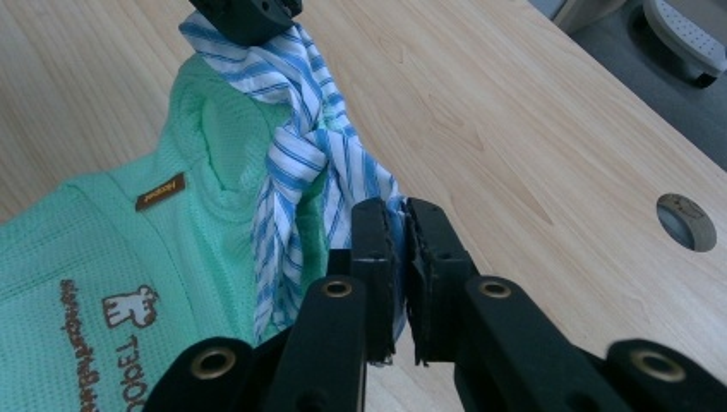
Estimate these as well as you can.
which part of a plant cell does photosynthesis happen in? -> the chloroplasts
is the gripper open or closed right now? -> it looks nearly closed, with the cloth between its jaws.
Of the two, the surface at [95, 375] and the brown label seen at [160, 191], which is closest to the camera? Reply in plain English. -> The surface at [95, 375], I think.
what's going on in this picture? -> a black robot gripper is at a knotted blue and white striped cloth attached to a mint green garment on a light wooden table, with part of another black device at the top.
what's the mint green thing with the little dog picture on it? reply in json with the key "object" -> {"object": "garment"}
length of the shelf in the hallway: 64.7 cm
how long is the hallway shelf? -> 64.7 cm
